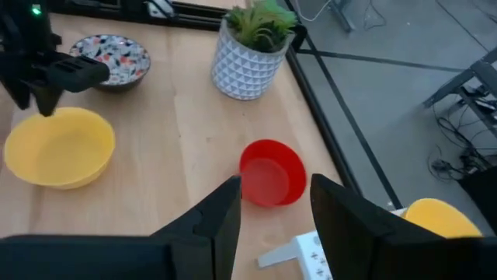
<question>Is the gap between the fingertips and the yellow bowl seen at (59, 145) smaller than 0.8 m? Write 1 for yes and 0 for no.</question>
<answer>1</answer>
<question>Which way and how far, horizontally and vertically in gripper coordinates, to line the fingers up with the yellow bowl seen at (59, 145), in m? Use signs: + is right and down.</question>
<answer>[-0.286, 0.075]</answer>
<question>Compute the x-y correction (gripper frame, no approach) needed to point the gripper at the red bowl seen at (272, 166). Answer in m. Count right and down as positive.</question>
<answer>[0.029, 0.150]</answer>
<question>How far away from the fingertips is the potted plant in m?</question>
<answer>0.378</answer>
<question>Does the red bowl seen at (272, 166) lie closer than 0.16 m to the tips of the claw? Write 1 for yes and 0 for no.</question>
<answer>0</answer>
